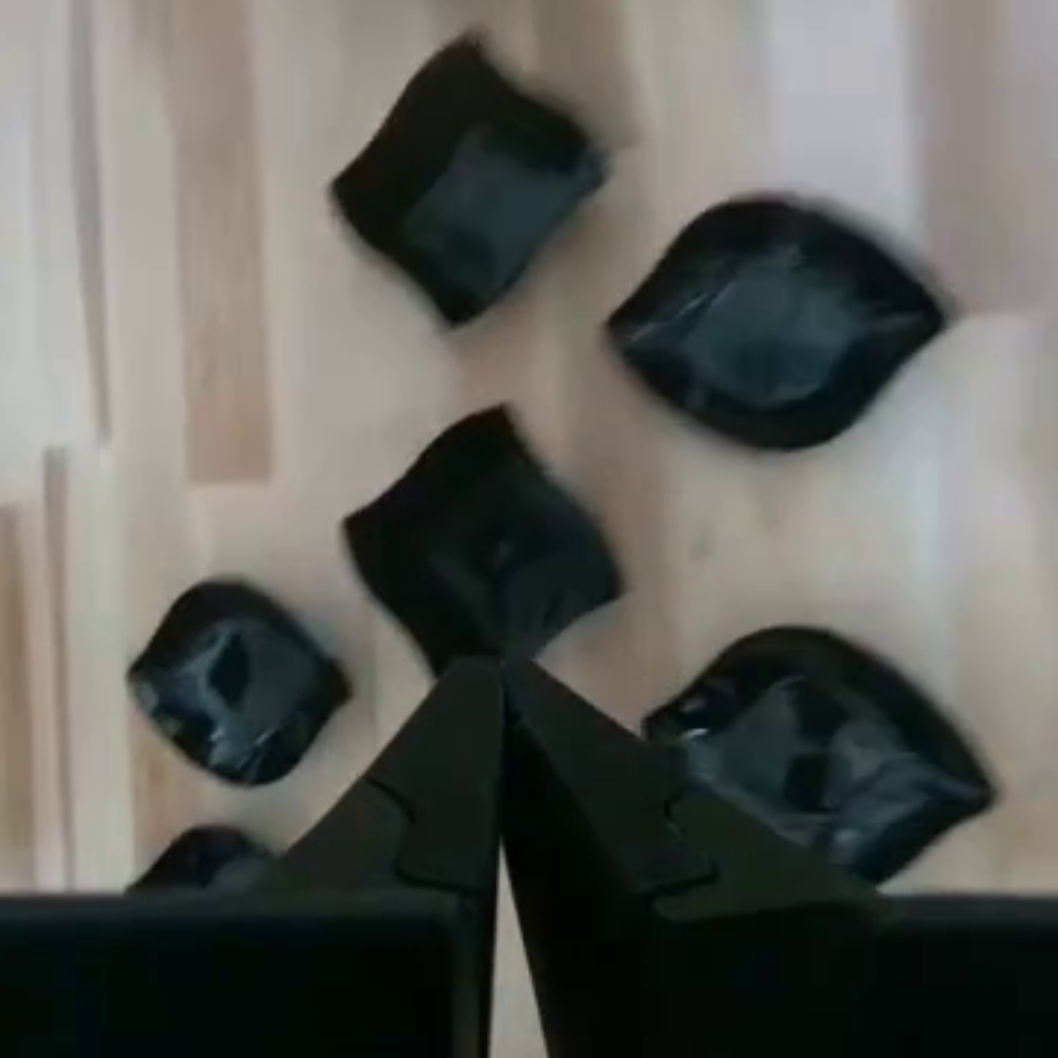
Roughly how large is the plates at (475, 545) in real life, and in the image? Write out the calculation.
Actual size ≈ 8.5 cm
Endpoints: (413, 466), (549, 640)
Apparent size = sqrt((549 - 413)^2 + (640 - 466)^2) = 221 px
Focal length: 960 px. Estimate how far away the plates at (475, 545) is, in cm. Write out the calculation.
Distance = focal length * actual size / apparent size = 960 * 8.5 / 221 = 36.9 cm
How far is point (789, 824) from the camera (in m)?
0.326
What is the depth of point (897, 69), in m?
0.339
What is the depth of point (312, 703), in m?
0.413
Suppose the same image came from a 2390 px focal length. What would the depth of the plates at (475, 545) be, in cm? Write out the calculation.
Distance = focal length * actual size / apparent size = 2390 * 8.5 / 221 = 91.9 cm
